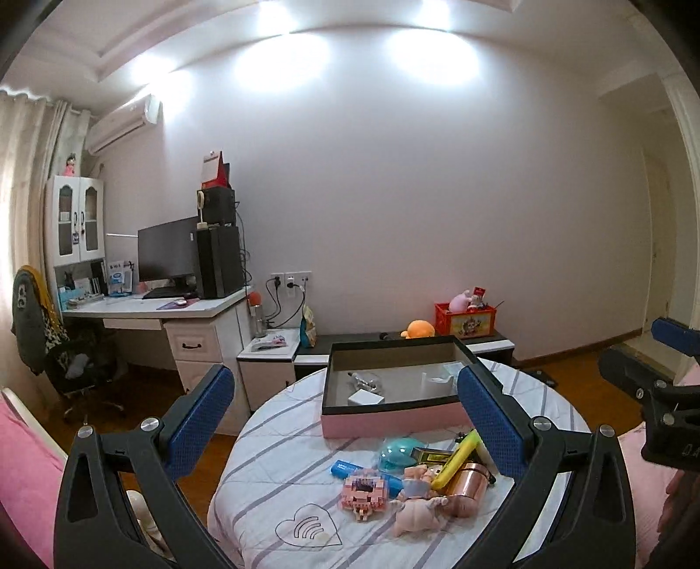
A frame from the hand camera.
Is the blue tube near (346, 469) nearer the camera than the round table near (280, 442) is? yes
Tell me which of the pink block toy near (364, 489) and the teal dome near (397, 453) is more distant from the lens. teal dome
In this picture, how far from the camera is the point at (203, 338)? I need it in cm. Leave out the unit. 108.4
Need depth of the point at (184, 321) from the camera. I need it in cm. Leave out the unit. 106.9
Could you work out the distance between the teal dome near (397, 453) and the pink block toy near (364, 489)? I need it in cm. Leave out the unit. 7.2
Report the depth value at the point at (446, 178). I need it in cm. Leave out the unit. 143.2
